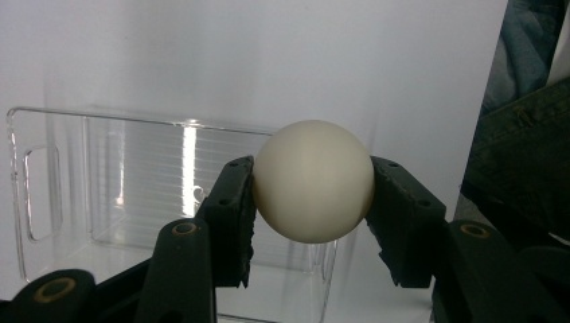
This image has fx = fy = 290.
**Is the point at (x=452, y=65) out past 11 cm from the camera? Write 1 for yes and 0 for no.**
1

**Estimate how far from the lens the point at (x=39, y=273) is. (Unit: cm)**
~34.3 cm

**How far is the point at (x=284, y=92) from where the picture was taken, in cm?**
~28.0 cm

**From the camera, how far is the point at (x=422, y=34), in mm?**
~261 mm

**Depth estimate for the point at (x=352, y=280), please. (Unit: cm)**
~32.2 cm

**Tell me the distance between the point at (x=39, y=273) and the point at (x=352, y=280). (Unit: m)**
~0.366 m

